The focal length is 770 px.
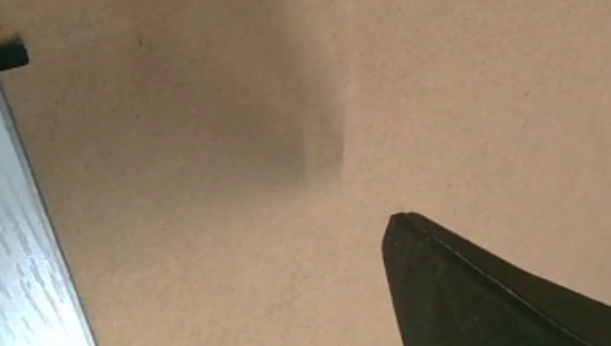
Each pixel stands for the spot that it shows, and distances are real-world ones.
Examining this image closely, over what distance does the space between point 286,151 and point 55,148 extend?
5.0cm

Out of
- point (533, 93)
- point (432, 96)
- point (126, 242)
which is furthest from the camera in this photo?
point (533, 93)

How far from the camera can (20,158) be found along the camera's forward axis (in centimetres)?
12.5

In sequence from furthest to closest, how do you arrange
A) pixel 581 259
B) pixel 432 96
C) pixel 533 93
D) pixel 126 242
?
pixel 581 259, pixel 533 93, pixel 432 96, pixel 126 242

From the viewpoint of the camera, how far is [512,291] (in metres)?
0.11

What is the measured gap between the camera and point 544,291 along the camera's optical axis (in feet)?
0.35

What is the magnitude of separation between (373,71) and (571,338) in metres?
0.08

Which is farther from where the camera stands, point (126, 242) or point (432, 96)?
point (432, 96)

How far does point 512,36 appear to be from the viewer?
181 mm

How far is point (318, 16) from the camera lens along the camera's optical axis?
147 mm

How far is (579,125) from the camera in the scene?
0.22m

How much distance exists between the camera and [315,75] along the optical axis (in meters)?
0.15

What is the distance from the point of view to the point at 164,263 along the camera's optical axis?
0.16 m

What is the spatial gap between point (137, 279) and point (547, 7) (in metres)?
0.11

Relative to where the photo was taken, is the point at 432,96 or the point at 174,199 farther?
the point at 432,96

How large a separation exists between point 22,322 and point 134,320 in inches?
1.12

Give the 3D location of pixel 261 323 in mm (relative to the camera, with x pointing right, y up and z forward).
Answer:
(-11, -37, 191)

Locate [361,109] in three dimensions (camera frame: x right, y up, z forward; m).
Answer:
(0.011, 0.014, 0.168)

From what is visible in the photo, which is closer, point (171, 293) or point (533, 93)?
point (171, 293)

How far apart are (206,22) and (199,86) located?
13mm

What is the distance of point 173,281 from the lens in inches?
6.52

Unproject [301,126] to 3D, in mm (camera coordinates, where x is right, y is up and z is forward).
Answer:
(-2, 10, 160)

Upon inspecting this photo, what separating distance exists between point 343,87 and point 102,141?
0.172ft
